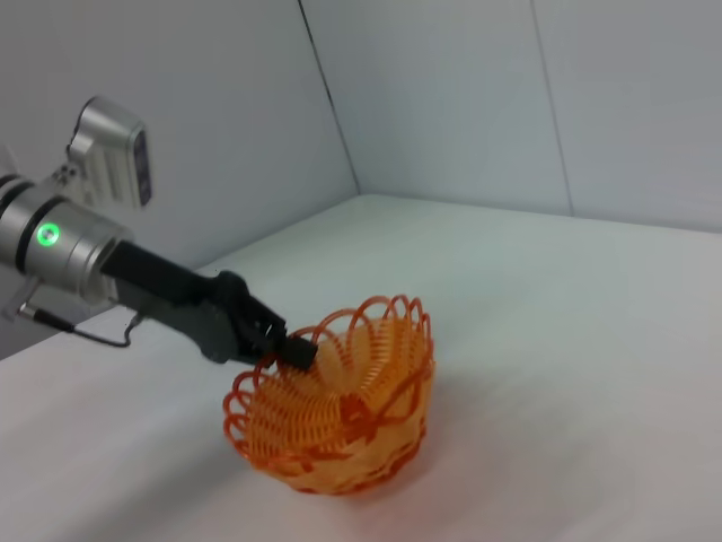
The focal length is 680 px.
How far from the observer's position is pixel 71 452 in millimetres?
518

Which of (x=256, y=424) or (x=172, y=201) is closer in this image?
(x=256, y=424)

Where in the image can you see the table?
[372, 251]

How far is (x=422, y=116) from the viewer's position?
2.554 feet

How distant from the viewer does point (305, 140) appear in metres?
0.929

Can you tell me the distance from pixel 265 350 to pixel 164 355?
0.831 ft

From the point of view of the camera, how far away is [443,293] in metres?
0.575

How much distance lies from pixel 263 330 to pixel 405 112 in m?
0.455

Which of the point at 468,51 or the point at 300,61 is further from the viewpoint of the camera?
the point at 300,61

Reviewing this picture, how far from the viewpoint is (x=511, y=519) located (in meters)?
0.318

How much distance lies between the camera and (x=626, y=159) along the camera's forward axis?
0.560m

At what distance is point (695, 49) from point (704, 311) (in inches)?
7.11

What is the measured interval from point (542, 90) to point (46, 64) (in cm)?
53.5

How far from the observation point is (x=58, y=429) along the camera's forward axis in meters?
0.561

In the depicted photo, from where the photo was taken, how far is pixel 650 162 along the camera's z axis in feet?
1.781

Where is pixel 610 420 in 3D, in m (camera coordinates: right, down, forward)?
(0.127, 0.077, 0.361)

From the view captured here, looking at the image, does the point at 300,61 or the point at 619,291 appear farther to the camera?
the point at 300,61

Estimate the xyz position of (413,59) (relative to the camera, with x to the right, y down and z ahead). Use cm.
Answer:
(4.9, -23.2, 74.4)

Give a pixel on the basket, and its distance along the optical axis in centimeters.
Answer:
(340,395), 44.6 centimeters
